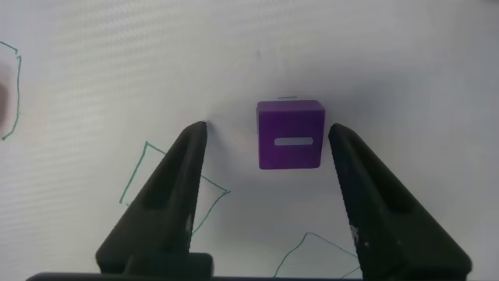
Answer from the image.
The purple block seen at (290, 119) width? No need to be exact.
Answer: I'd say 1 in.
